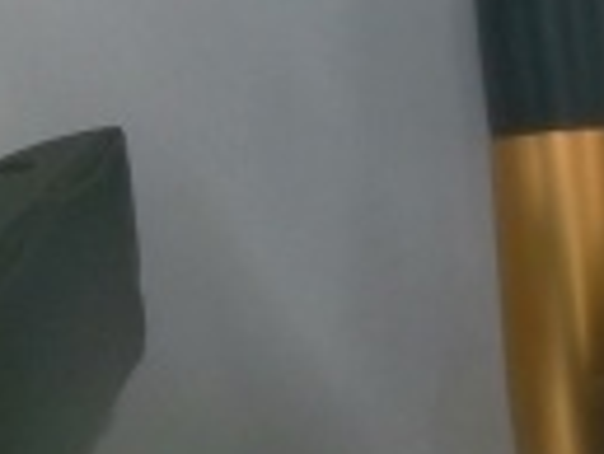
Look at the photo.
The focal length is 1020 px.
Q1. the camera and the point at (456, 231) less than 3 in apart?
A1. no

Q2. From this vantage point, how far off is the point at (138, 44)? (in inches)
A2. 5.6 in

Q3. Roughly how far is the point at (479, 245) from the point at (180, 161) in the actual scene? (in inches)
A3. 1.7 in

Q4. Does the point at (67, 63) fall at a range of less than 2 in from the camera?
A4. no

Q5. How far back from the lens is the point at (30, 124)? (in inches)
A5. 5.8 in

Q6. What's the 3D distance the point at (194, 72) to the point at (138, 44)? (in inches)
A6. 0.3 in

